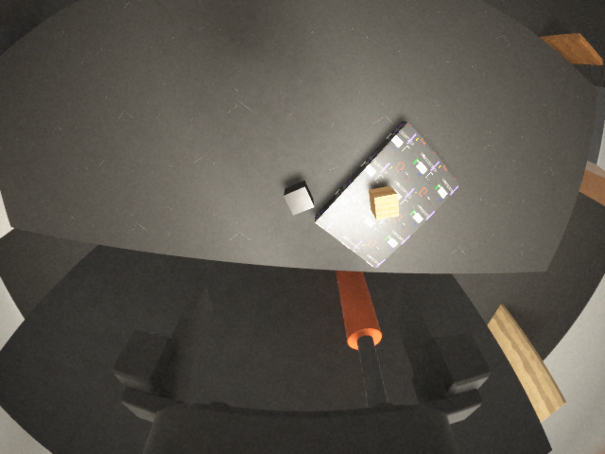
the block at 299,198 distance from viewpoint (inches): 15.4
the book at 401,173 depth from viewpoint (inches): 15.1
depth reading for the point at 355,241 (inches): 17.3
true distance the block at 299,198 to the book at 401,173 (inches): 6.8
